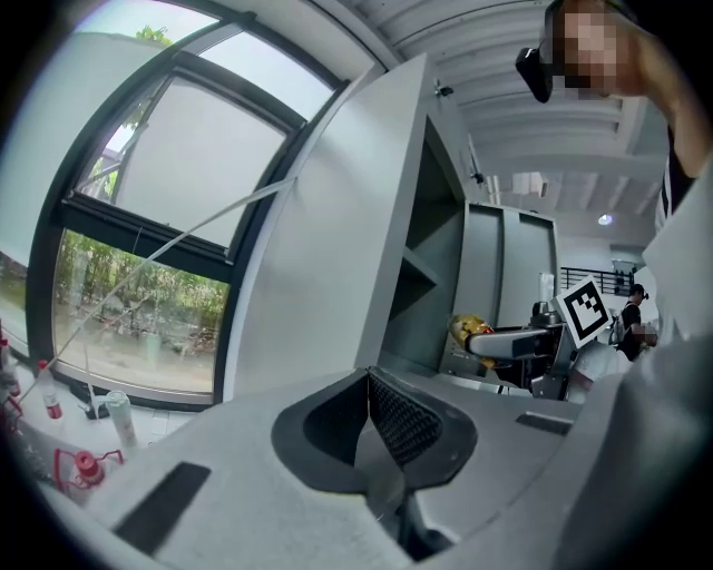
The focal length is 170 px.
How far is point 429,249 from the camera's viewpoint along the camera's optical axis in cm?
42.4

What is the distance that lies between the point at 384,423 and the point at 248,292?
58.3 cm

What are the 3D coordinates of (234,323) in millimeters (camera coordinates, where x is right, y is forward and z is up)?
(-491, 554, -149)

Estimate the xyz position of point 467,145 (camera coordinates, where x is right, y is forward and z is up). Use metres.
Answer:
(0.370, 0.428, 0.491)

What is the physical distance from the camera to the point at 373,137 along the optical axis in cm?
20.8

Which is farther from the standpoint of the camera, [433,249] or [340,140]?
[433,249]

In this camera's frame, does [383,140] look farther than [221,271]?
No

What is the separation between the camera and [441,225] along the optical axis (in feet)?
1.36

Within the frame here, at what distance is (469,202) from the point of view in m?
0.36

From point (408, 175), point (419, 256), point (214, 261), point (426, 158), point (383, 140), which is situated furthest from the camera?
point (214, 261)

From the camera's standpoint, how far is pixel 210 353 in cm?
57.9

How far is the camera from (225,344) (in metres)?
0.55

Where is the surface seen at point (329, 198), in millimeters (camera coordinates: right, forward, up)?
(-49, 235, 131)

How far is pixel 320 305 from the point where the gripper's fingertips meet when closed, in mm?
86

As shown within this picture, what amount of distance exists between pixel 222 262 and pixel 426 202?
0.75 meters

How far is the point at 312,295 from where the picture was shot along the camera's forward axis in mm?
186

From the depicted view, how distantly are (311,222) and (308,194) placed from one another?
0.11 m

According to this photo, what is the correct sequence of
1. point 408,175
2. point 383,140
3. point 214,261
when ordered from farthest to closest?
point 214,261 → point 383,140 → point 408,175

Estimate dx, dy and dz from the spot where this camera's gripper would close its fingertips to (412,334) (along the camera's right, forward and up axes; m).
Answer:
(0.118, 0.285, -0.068)

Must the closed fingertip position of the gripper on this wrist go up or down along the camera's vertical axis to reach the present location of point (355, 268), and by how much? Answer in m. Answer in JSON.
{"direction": "up", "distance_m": 0.068}

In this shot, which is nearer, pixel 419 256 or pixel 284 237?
pixel 284 237

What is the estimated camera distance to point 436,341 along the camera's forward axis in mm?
352

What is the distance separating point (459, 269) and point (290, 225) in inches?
15.05

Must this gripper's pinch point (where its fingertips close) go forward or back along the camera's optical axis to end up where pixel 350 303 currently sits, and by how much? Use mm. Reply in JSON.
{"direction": "forward", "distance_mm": 33}

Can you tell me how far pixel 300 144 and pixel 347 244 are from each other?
0.89 metres

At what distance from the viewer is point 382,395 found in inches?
3.45

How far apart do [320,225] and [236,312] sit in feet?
1.89
